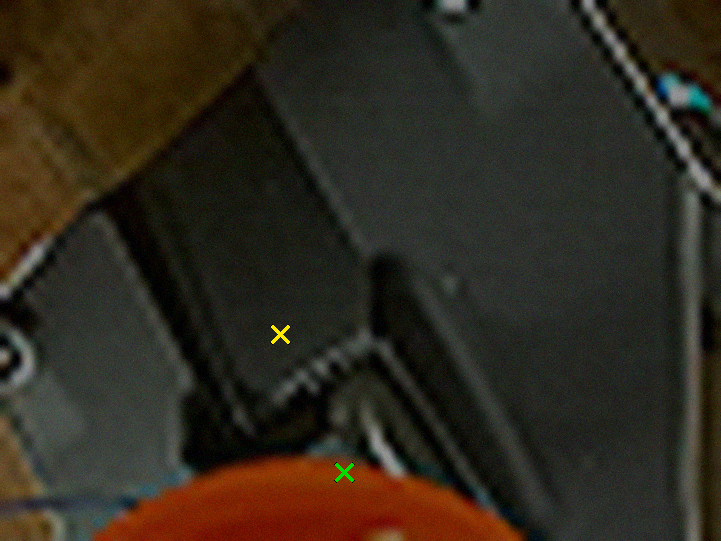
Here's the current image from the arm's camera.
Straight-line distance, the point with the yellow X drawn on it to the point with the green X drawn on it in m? About 0.618 metres, straight-line.
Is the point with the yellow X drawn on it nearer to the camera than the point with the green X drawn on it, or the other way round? Should be the point with the green X drawn on it.
